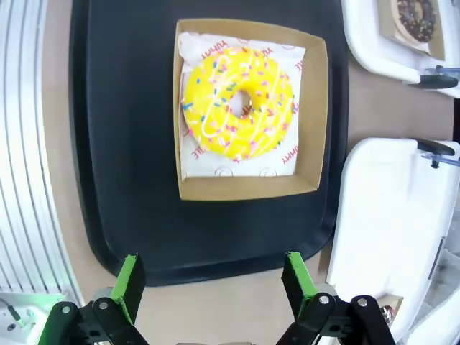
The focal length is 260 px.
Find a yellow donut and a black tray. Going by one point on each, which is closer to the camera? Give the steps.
Yellow donut: pixel (235, 70), depth: about 18.5 cm
Black tray: pixel (187, 241), depth: about 25.5 cm
Comparison: 18.5 < 25.5
Closer: yellow donut
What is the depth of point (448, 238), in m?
0.36
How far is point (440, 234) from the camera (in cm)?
37.3
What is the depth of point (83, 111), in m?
0.20
